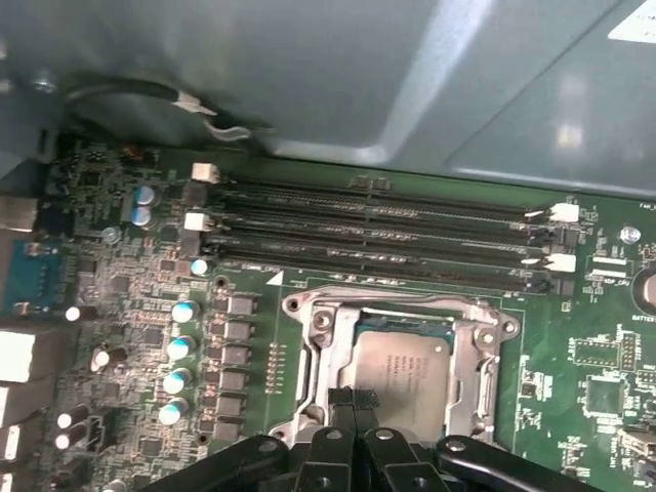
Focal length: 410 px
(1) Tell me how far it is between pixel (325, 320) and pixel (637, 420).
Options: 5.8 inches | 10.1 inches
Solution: 5.8 inches
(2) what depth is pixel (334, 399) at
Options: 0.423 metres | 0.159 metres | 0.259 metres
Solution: 0.159 metres
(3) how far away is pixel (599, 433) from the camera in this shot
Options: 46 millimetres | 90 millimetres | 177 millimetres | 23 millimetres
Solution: 177 millimetres
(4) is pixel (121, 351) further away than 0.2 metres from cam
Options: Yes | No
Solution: No
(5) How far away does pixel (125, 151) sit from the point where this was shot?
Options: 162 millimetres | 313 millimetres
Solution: 162 millimetres
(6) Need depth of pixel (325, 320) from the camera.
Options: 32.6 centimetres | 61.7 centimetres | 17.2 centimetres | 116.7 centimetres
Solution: 17.2 centimetres
